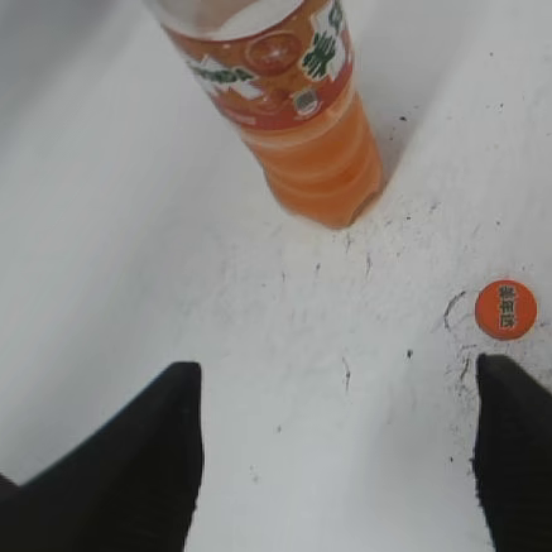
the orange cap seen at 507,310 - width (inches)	1.1
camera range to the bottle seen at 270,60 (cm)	19.7
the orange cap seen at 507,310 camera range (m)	0.305
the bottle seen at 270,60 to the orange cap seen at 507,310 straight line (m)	0.172
